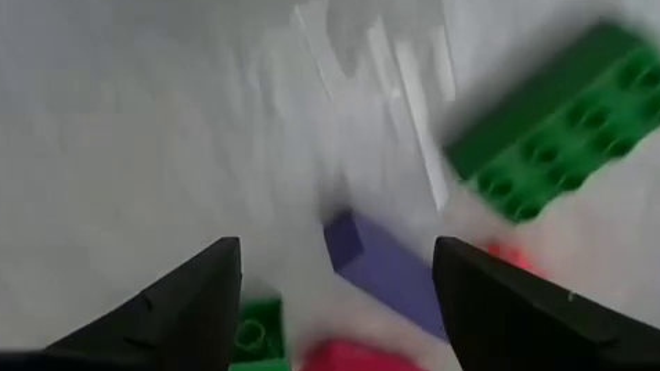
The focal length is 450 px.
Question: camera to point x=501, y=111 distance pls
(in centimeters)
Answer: 15.3 centimetres

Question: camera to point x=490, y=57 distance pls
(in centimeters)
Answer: 14.6 centimetres

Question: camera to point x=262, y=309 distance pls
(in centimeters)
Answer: 20.2 centimetres

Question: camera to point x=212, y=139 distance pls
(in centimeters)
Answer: 14.8 centimetres

